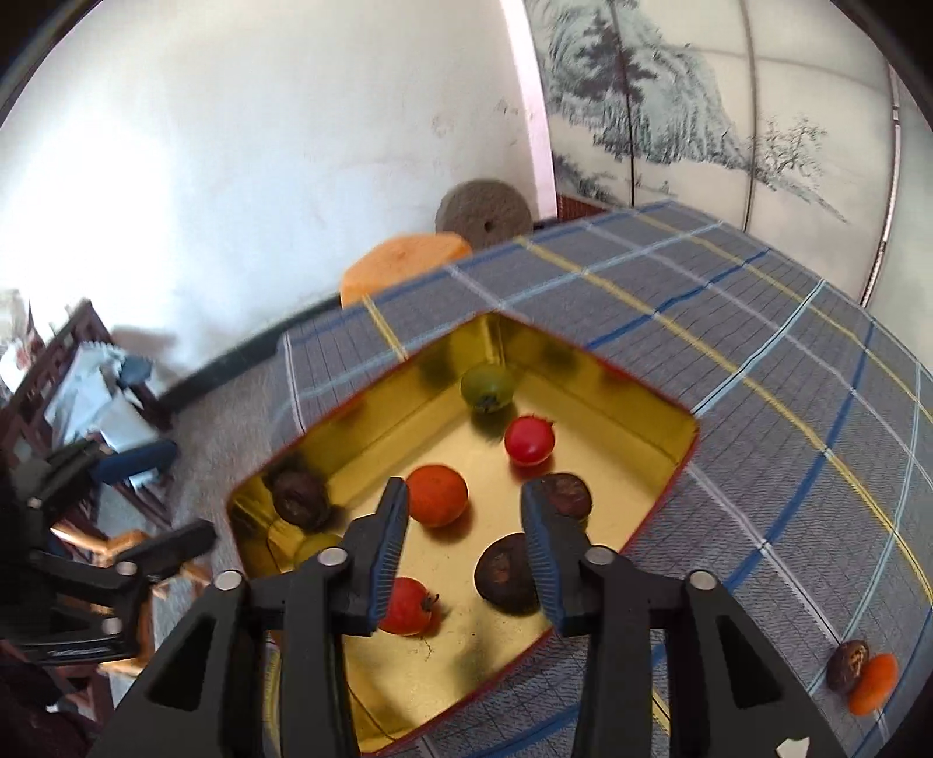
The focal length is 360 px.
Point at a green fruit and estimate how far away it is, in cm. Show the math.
Pixel: (487, 388)
Edge pixels: (460, 388), (514, 388)
Size in pixels = 514 - 460 = 54 px
Actual size ≈ 3.7 cm
Distance = focal length × actual size / size in pixels = 360 × 3.7 / 54 = 24.7 cm
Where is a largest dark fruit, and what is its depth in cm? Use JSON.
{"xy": [503, 580], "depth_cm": 15.3}
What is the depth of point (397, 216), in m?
1.396
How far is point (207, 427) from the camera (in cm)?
129.2
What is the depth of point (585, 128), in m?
1.092
